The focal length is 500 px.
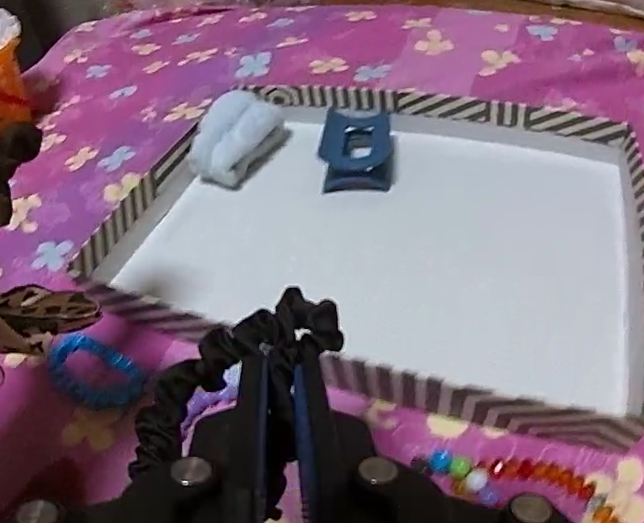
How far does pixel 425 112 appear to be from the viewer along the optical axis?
0.36m

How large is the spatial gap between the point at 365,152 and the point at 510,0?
555mm

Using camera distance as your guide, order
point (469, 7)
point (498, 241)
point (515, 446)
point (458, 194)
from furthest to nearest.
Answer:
point (469, 7), point (458, 194), point (498, 241), point (515, 446)

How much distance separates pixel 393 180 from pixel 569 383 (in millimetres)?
186

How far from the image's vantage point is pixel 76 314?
0.17 metres

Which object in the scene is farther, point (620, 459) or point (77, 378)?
point (77, 378)

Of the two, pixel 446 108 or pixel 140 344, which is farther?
pixel 446 108

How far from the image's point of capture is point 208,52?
59.7 cm

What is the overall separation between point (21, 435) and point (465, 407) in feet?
0.80

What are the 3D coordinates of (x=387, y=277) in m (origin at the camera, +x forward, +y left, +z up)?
(0.285, -0.038, -0.009)

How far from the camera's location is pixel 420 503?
0.228ft

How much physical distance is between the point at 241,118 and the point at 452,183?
0.16 m

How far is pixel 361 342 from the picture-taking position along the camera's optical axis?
0.844ft

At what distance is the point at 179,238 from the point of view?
13.18 inches

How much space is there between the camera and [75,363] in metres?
0.27

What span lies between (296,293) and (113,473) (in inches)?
6.48

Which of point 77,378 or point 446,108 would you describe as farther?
point 446,108

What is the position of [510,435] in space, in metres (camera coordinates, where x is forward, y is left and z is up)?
(0.209, -0.089, -0.080)

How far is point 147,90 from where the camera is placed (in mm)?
540

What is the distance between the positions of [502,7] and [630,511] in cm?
73.6

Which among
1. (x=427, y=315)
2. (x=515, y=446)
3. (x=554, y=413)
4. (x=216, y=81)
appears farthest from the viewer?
(x=216, y=81)

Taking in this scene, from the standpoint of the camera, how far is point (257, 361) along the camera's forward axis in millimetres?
116

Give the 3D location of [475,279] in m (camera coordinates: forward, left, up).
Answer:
(0.273, -0.088, -0.010)
